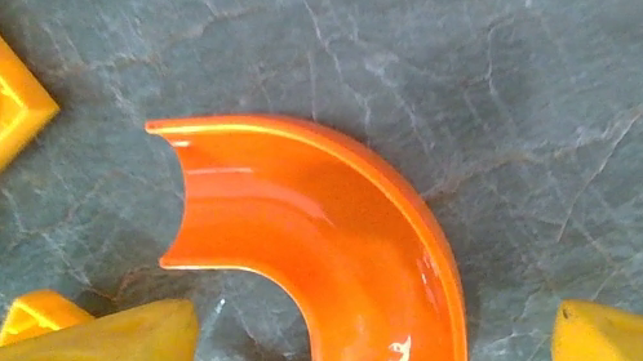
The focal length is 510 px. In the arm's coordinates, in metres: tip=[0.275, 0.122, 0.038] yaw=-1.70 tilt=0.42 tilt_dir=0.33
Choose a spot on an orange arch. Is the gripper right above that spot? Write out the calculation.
Orange arch: at (331, 241)
Spot straight below the gripper: (393, 286)
Offset right in the image ≈ -0.014 m
Offset up in the image ≈ 0.009 m
Image right, in the arm's axes = (cos(yaw), sin(yaw)) = (cos(-1.70), sin(-1.70)) = (-0.129, -0.992)
Image up, in the arm's axes = (-sin(yaw), cos(yaw)) = (0.992, -0.129)
Move = offset right × image right + offset up × image up = -0.014 × (-0.129, -0.992) + 0.009 × (0.992, -0.129) = (0.011, 0.013) m
Goal = tip + move = (0.275, 0.122) + (0.011, 0.013) = (0.286, 0.135) m
Length of the move = √(0.011² + 0.013²) = 0.017 m
Lined up (within 0.02 m)? 0.017 < 0.02, so yes
